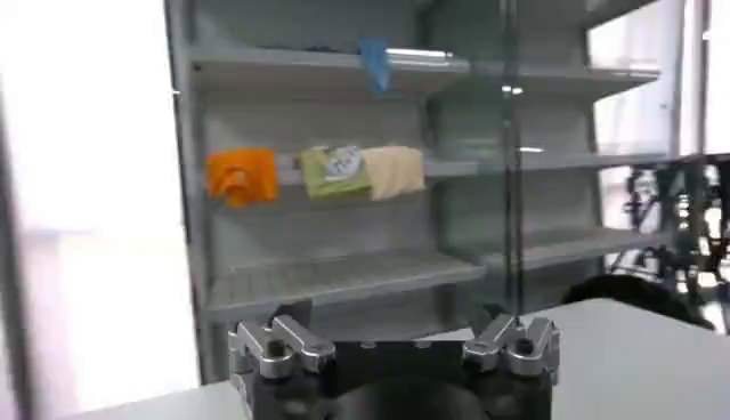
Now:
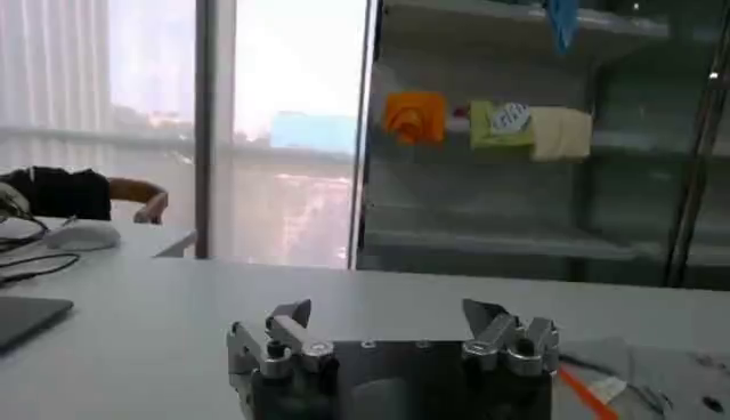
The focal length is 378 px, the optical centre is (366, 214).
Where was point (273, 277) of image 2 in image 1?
out of view
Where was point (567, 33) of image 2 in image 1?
[383, 77]
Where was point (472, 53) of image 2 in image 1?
[307, 97]
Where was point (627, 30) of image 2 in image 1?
[439, 69]
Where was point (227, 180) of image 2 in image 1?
[47, 272]
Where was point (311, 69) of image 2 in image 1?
[136, 130]
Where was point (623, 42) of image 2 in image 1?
[437, 78]
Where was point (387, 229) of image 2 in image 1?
[236, 301]
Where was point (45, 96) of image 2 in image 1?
out of view
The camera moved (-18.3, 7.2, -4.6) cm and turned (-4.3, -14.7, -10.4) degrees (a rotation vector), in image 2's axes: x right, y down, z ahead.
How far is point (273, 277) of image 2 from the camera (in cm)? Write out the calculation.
Match in image 1: out of view, so can't triangulate
Estimated depth ≈ 55.7 cm
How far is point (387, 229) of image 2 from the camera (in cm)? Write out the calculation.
Match in image 1: (236, 301)
Lens distortion: small
Corrected for the turn = (236, 301) rotated by (4.3, 14.7, 10.4) degrees = (328, 253)
Parallax in x = 328 - 387 = -59 px
Pixels from centre = 328 - 366 = -38 px
Depth = (focal length · move right - pixels from centre · move ahead) / parallax = (378 · (-18.3) - (-38) · (-4.6)) / (-59) = (-6917.4 - 174.8) / (-59) = -7092.2 / (-59) = 120.2 cm
